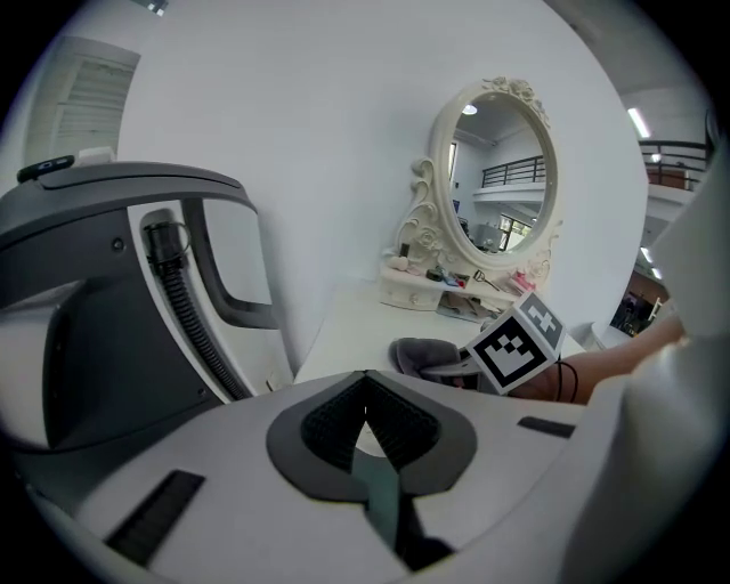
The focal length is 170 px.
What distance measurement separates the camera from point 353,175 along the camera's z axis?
1.517ft

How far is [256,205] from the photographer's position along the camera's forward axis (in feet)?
1.677

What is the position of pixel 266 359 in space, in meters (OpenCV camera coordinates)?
(-0.255, 0.182, 0.397)

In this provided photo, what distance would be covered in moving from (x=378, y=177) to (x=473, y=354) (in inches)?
20.43

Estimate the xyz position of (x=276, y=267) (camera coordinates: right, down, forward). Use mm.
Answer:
(-332, -88, 611)

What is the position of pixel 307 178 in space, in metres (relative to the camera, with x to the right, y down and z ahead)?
(-0.175, -0.349, 0.466)

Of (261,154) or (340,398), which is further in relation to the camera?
(261,154)

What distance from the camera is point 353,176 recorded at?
46.4cm

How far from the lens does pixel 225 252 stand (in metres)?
0.248

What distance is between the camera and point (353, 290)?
1.760ft

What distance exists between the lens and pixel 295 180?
46.9 cm

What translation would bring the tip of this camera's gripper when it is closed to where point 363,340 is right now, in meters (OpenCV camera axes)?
(-0.009, 0.050, 0.237)

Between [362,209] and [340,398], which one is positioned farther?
[362,209]

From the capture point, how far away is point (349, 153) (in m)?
0.427

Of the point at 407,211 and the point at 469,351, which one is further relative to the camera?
the point at 407,211

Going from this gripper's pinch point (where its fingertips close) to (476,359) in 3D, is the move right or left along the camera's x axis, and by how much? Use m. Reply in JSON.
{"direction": "right", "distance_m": 0.104}

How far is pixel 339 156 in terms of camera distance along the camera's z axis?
43.3 cm

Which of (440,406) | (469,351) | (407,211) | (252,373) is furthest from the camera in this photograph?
(407,211)

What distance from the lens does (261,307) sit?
1.338 ft

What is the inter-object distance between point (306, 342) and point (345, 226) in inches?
22.02

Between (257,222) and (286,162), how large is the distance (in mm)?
244

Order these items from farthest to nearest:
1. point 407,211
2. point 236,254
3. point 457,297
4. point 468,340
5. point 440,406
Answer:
point 457,297 → point 407,211 → point 468,340 → point 236,254 → point 440,406

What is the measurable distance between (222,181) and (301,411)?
0.393m

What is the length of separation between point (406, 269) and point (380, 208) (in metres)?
0.213

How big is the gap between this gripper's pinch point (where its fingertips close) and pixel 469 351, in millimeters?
109

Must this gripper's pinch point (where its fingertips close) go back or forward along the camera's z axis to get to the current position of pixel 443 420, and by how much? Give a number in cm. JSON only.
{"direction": "back", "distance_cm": 5.6}

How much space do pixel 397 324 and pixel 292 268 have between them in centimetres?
43.3
